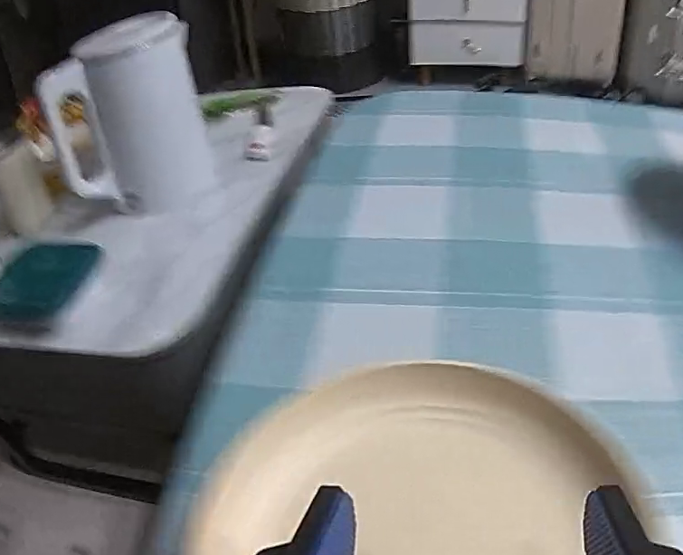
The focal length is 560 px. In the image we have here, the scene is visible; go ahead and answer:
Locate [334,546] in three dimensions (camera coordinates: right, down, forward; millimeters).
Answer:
(-3, 51, 98)

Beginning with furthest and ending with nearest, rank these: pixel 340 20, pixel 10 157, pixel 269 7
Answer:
pixel 269 7 → pixel 340 20 → pixel 10 157

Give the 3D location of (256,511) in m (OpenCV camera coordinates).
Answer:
(-0.043, 0.105, 0.240)

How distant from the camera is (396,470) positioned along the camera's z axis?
0.260 m

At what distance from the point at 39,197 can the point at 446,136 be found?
545 mm

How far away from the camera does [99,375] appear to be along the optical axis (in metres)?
0.521

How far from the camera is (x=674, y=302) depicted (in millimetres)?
332

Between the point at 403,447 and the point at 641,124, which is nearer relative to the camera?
the point at 403,447

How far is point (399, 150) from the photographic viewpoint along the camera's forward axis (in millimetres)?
523

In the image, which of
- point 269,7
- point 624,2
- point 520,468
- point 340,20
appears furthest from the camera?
point 269,7

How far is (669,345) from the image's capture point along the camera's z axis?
304 mm

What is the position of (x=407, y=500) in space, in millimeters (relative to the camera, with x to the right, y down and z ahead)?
(29, 106, 249)

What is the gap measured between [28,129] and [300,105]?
489 millimetres

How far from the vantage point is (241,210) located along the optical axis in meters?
0.640

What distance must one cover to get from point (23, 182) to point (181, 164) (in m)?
0.232

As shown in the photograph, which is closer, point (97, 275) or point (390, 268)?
point (390, 268)

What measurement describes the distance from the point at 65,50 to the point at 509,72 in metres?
1.596

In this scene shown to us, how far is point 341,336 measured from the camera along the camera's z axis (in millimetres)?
350

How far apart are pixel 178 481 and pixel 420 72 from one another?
5.571ft

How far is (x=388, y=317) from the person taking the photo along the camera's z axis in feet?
1.171

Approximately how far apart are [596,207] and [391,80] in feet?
4.993

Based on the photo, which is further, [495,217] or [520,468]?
[495,217]

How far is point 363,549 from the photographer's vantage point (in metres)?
0.235
